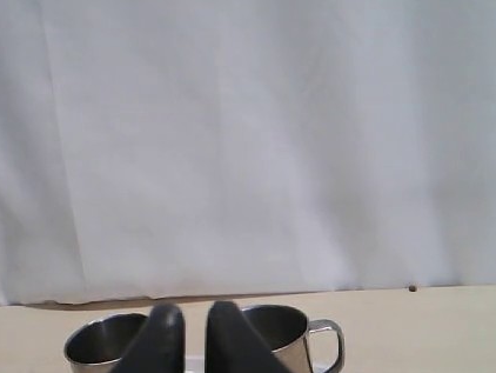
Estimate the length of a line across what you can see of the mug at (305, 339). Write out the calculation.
Real span ≈ 7.8 cm
Edge pixels: (271, 305), (338, 372)
Span in the image = √((338 − 271)² + (372 − 305)²) = 95 px
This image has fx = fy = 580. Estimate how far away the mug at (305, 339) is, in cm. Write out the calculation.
Distance = focal length × real span ÷ span in the image = 580 × 7.8 ÷ 95 = 47.6 cm
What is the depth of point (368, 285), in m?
0.677
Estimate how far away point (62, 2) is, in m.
0.662
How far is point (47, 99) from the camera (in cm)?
70.7
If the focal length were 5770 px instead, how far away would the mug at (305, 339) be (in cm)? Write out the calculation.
Distance = focal length × real span ÷ span in the image = 5770 × 7.8 ÷ 95 = 473.7 cm
